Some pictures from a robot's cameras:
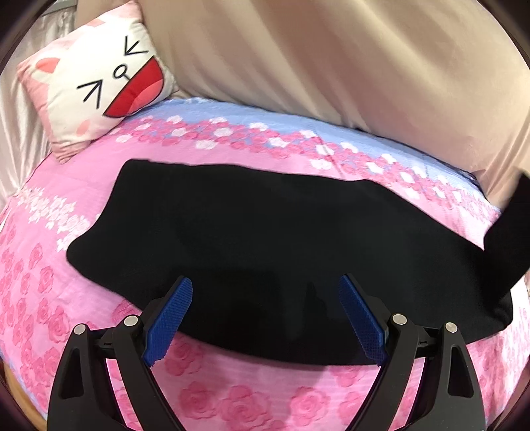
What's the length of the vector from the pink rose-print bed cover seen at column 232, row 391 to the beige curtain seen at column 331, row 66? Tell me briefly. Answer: Around 47.8cm, point to point.
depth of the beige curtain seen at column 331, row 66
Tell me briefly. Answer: Approximately 29.3cm.
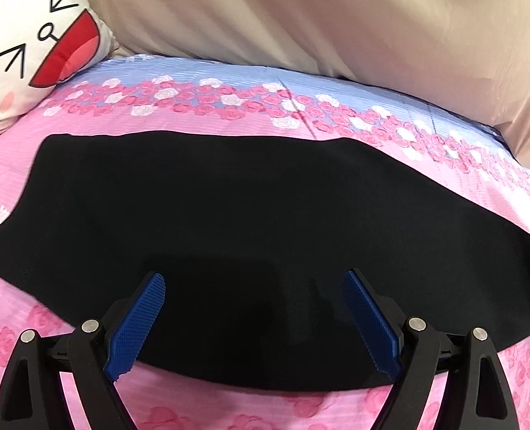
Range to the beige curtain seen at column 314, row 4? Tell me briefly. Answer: Around 26.6cm.
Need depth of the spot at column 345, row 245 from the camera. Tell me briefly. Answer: Close to 16.9cm.
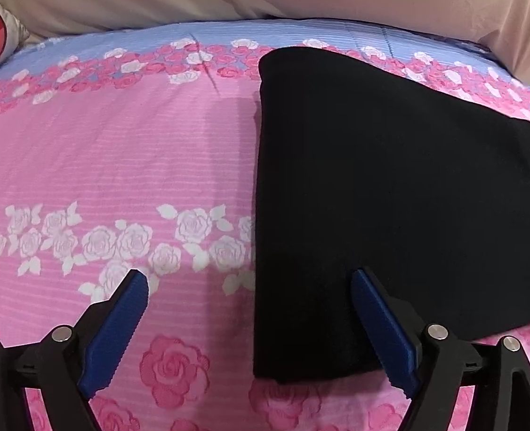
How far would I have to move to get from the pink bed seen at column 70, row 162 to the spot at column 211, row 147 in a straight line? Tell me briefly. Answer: About 12.3cm.
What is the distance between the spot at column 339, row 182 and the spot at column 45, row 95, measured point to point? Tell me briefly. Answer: About 36.3cm apart.
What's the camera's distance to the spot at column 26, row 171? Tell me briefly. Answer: Roughly 19.2cm from the viewpoint.
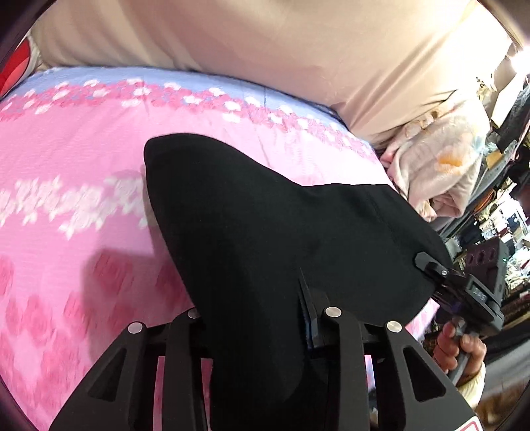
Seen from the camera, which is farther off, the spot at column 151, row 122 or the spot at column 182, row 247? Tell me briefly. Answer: The spot at column 151, row 122, it's more distant.
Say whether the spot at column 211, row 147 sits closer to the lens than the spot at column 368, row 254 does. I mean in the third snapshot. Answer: no
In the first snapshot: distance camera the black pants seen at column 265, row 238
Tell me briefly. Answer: Around 17.6cm.
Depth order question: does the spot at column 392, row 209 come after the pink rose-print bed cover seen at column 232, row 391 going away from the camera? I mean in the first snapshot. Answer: yes
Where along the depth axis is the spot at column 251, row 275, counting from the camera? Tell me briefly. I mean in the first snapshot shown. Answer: Approximately 15.6cm.
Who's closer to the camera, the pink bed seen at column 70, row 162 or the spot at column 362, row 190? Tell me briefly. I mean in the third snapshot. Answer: The closer one is the spot at column 362, row 190.
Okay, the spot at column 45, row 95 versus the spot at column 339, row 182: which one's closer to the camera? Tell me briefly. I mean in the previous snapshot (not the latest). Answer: The spot at column 339, row 182, by the look of it.
